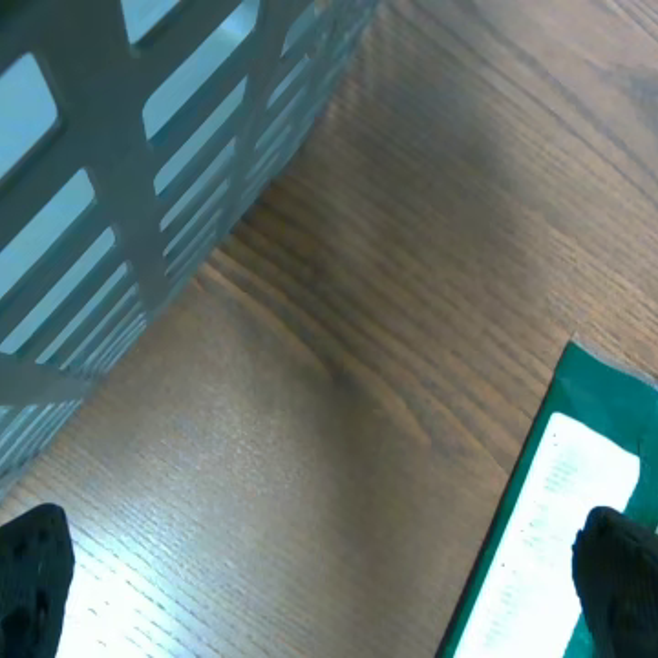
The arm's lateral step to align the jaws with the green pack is sixteen centimetres right.
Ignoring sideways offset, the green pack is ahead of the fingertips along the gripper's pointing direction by eighteen centimetres.
